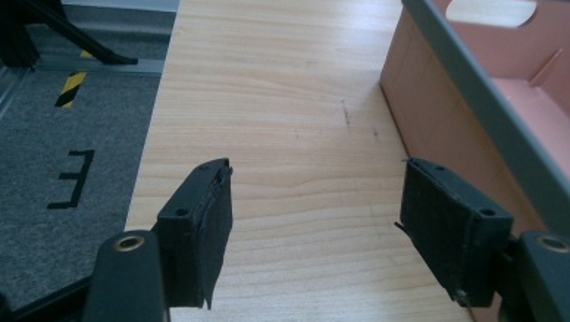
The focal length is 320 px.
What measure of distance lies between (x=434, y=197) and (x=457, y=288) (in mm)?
22

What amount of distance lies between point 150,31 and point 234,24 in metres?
1.194

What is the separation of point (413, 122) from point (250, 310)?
0.543 ft

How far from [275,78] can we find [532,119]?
0.769 ft

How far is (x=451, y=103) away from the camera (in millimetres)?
184

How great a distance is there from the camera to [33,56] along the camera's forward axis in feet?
3.586

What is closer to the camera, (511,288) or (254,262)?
(511,288)

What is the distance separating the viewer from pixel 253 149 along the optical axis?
0.223 meters

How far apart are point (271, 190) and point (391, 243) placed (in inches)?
3.14

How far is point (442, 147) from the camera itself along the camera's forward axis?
0.194 metres

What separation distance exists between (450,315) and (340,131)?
0.454ft

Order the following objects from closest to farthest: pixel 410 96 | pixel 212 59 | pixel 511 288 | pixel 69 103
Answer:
1. pixel 511 288
2. pixel 410 96
3. pixel 212 59
4. pixel 69 103

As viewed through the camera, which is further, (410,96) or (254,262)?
(410,96)

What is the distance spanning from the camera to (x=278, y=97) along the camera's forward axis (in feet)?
0.860

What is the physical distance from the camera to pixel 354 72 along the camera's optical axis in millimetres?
301

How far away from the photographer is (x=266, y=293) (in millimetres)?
162

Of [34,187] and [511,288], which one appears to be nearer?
[511,288]

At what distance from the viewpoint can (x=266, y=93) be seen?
0.264m

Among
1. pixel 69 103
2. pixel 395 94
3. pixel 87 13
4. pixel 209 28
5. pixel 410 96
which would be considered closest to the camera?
pixel 410 96

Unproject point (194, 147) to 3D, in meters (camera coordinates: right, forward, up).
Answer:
(-0.062, 0.217, 0.009)

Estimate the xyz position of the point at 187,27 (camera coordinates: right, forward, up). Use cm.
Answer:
(-9.7, 31.3, 13.2)

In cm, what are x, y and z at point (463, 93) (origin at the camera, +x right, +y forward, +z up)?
(9.3, 16.5, 3.5)

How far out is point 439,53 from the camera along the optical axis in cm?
18.6
